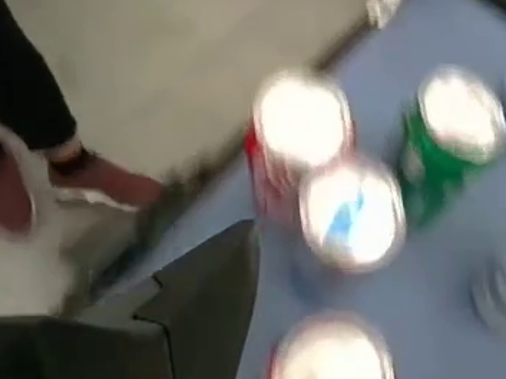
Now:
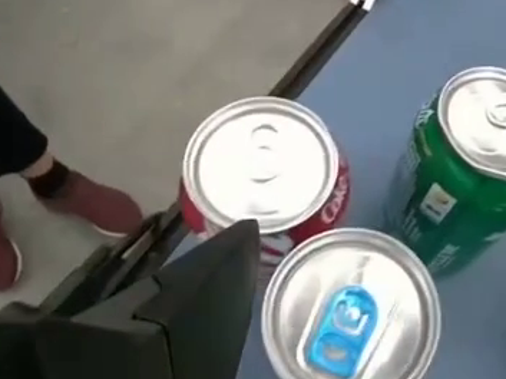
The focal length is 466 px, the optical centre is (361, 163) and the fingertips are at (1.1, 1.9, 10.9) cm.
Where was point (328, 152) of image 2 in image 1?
[344, 116]
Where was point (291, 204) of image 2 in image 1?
[319, 146]
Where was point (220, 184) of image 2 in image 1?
[275, 129]
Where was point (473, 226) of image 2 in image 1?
[436, 184]
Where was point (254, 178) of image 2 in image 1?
[296, 127]
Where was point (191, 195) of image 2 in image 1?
[257, 131]
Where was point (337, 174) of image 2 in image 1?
[350, 132]
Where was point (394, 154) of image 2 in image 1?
[386, 127]
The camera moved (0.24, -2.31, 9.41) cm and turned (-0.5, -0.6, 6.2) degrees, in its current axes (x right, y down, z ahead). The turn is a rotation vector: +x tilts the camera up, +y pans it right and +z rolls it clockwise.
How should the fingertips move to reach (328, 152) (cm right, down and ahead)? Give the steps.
In image 1: (344, 116)
Lens distortion: small
Corrected for the turn = (344, 116) rotated by (0.5, 0.6, -6.2) degrees = (344, 114)
Parallax in y = 114 - 152 = -38 px
Pixels from centre = 114 - 163 = -49 px
Depth = (focal length * move down - pixels from centre * move ahead) / parallax = (466 * (-2.31) - (-49) * 9.41) / (-38) = (-1076.46 - (-461.09)) / (-38) = -615.37 / (-38) = 16.2 cm
Right of the camera = (x - centre x) * depth / focal length = (328 - 361) * 16.2 / 466 = -1.1 cm
Down from the camera = (y - centre y) * depth / focal length = (152 - 163) * 16.2 / 466 = -0.4 cm
Offset = (right, down, depth) - fingertips = (-1.1, -0.4, 16.2) - (1.1, 1.9, 10.9) = (-2.2, -2.3, 5.3) cm
Between the fingers? no
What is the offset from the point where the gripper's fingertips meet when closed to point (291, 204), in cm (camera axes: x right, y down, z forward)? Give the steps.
In image 1: (319, 146)
Lens distortion: small
Corrected for the turn = (319, 146) rotated by (0.5, 0.6, -6.2) degrees = (322, 146)
Parallax in y = 146 - 204 = -58 px
Pixels from centre = 146 - 163 = -17 px
Depth = (focal length * move down - pixels from centre * move ahead) / parallax = (466 * (-2.31) - (-17) * 9.41) / (-58) = (-1076.46 - (-159.97)) / (-58) = -916.49 / (-58) = 15.8 cm
Right of the camera = (x - centre x) * depth / focal length = (291 - 361) * 15.8 / 466 = -2.4 cm
Down from the camera = (y - centre y) * depth / focal length = (204 - 163) * 15.8 / 466 = 1.4 cm
Offset = (right, down, depth) - fingertips = (-2.4, 1.4, 15.8) - (1.1, 1.9, 10.9) = (-3.5, -0.5, 4.9) cm
Between the fingers? no
